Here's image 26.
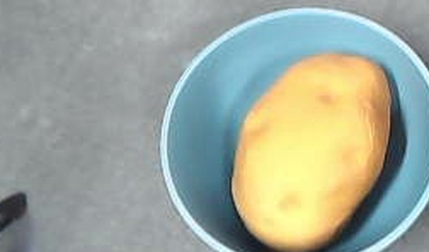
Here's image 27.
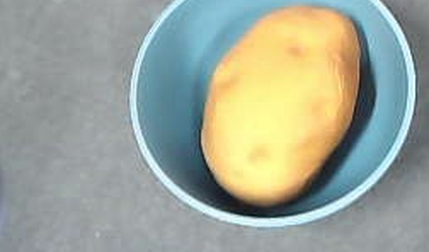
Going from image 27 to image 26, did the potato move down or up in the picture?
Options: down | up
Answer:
down
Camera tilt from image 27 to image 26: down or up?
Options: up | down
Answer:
up
